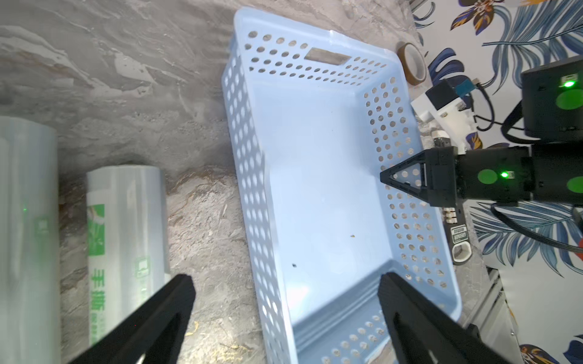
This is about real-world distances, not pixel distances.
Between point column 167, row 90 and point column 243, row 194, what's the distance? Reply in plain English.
The Euclidean distance from point column 167, row 90 to point column 243, row 194 measures 4.9in.
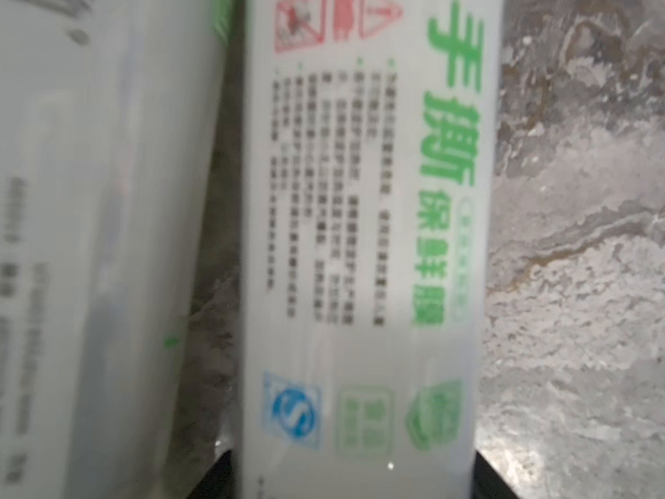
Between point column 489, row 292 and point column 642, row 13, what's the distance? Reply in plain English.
The Euclidean distance from point column 489, row 292 to point column 642, row 13 measures 3.2in.
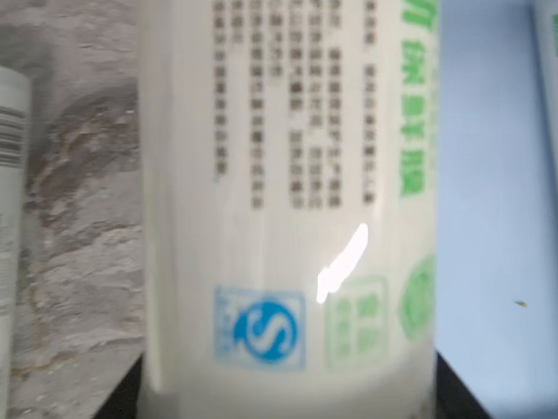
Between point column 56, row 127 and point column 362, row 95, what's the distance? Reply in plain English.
The Euclidean distance from point column 56, row 127 to point column 362, row 95 measures 9.3in.
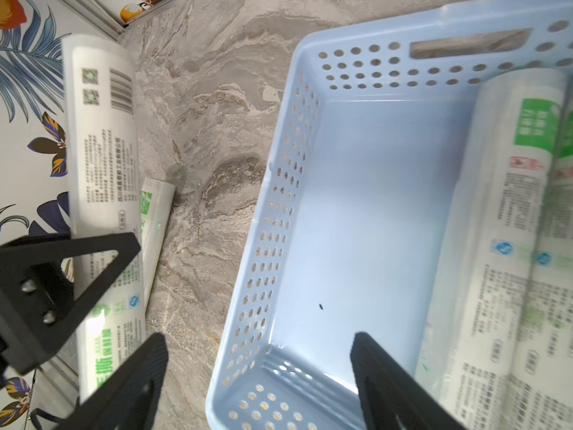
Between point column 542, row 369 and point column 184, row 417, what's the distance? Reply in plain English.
The Euclidean distance from point column 542, row 369 to point column 184, row 417 measures 14.3in.
